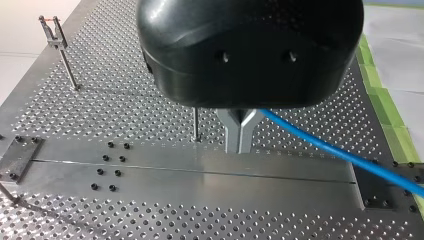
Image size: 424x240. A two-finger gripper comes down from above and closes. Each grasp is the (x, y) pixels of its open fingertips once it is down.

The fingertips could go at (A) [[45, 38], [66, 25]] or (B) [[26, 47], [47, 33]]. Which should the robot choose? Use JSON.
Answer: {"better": "A", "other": "finger_hits_object"}

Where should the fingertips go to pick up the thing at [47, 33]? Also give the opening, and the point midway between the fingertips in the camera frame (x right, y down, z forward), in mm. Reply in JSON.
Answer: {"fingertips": [[38, 33], [69, 30]], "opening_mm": 57, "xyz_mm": [-305, -185, 577]}

